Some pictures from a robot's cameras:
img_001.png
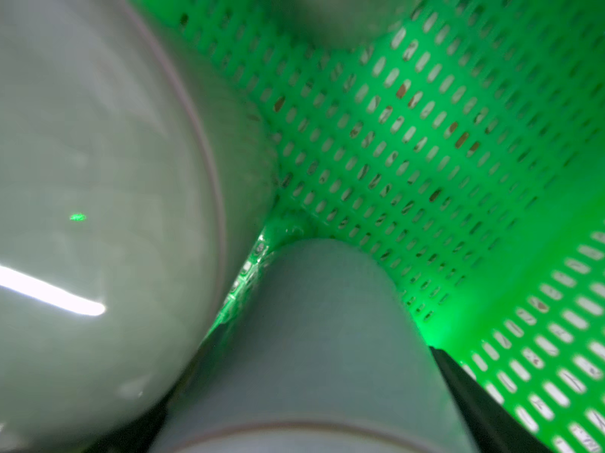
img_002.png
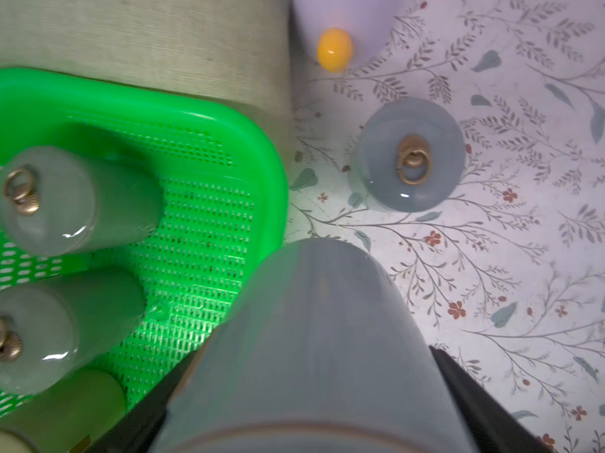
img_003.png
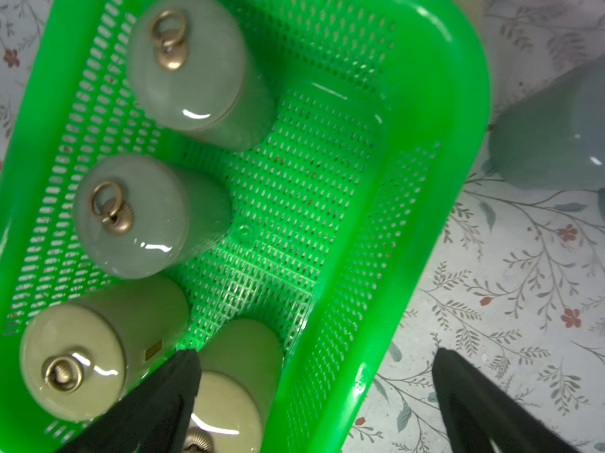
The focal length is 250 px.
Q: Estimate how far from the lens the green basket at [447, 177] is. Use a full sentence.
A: The estimated depth of the green basket at [447, 177] from the camera is 15 cm.
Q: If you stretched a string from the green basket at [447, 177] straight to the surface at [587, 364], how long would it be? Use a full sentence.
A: The real-world distance between the green basket at [447, 177] and the surface at [587, 364] is approximately 26 cm.
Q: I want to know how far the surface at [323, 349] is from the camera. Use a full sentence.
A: Looking through the camera, the surface at [323, 349] is about 21 cm away.
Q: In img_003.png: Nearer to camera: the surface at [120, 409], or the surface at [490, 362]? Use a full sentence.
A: Measured from the camera, the closer of the surface at [120, 409] and the surface at [490, 362] is the surface at [120, 409].
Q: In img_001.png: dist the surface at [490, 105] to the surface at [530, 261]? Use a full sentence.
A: distance from the surface at [490, 105] to the surface at [530, 261] is roughly 7 cm
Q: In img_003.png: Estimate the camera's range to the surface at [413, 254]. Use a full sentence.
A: The camera sees the surface at [413, 254] at a depth of 15 cm.
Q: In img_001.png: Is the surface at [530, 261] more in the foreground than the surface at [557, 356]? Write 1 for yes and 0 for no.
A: 0
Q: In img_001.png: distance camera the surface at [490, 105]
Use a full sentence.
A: Measured from the camera, the surface at [490, 105] is 11 cm away.
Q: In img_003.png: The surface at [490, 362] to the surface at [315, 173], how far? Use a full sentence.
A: The surface at [315, 173] lies at a distance from the surface at [490, 362] of about 25 cm.
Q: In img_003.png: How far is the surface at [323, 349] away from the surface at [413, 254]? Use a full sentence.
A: The distance separating the surface at [323, 349] and the surface at [413, 254] is roughly 11 cm.
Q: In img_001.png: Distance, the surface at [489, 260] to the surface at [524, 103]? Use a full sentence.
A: The Euclidean distance from the surface at [489, 260] to the surface at [524, 103] measures 7 cm.
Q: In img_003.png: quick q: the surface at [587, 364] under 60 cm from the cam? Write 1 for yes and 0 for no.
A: 1
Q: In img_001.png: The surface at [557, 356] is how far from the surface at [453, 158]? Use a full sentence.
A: The estimated distance from the surface at [557, 356] to the surface at [453, 158] is 9 cm.
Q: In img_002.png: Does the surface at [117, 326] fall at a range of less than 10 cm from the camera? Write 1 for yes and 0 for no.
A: 0
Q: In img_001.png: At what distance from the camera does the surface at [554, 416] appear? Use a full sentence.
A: The surface at [554, 416] sits 9 cm from the camera.
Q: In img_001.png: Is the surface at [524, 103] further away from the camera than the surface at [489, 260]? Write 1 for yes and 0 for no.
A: 0
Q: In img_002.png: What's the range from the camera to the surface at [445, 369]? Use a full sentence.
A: The distance from the camera to the surface at [445, 369] comes out to 8 cm.
